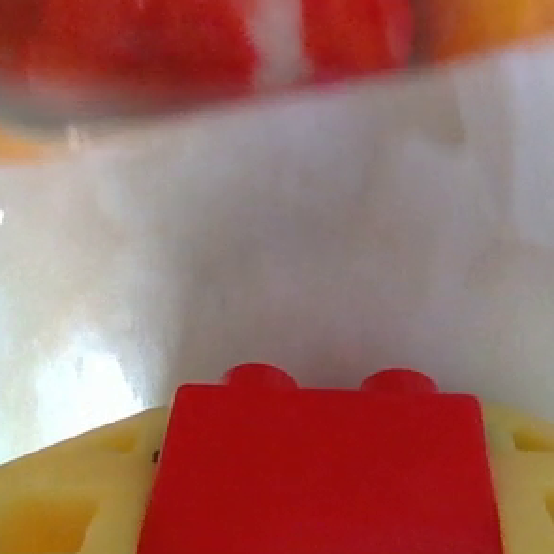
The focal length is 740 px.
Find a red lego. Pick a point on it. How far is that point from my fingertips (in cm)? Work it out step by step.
Where the fingertips would meet: pixel (322, 448), depth ≈ 9.3 cm
Red lego: pixel (307, 500), depth ≈ 6.3 cm
Forward = object depth - fingertip depth = 6.3 - 9.3 = -3.0 cm
Right of the fingertips ≈ -0.2 cm
Down from the fingertips ≈ -0.7 cm
Total distance = √(forward² + right² + down²) = √((-3.0)² + (-0.2)² + (-0.7)²) = 3.1 cm
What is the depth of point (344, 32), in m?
0.06
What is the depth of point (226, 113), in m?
0.10
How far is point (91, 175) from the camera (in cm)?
10.0
